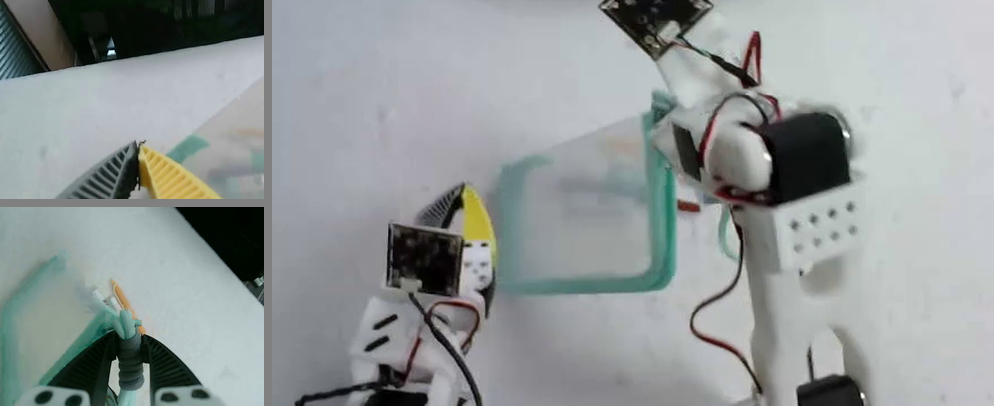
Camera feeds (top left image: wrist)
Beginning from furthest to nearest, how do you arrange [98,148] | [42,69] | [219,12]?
[42,69] > [219,12] > [98,148]

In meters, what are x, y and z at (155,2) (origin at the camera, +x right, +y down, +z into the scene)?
(0.050, -0.208, 0.565)

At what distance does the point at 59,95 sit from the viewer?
461mm

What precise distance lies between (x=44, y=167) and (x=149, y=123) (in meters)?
0.145

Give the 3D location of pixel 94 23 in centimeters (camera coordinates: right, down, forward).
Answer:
(-19.1, -39.6, 139.6)

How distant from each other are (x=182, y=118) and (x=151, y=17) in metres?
0.321

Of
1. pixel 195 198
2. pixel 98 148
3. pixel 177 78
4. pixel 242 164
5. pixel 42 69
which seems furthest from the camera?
pixel 42 69

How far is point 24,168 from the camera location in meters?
0.349

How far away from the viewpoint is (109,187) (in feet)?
0.328

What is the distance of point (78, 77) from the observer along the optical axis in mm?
491

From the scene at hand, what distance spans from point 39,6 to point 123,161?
116.4 cm

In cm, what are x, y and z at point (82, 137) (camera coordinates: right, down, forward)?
(-6.8, 5.2, 37.2)

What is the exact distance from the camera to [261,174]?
0.879 ft

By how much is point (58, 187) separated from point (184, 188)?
0.826 feet

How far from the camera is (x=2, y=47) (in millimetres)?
920

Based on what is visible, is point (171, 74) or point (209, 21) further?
point (209, 21)

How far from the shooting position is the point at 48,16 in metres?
1.187

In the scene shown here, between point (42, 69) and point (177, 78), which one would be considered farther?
point (42, 69)

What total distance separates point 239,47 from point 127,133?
0.267m

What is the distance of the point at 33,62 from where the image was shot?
103.5 centimetres

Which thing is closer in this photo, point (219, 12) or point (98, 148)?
point (98, 148)

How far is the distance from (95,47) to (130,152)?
4.635 ft

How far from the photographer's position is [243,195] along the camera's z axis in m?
0.256
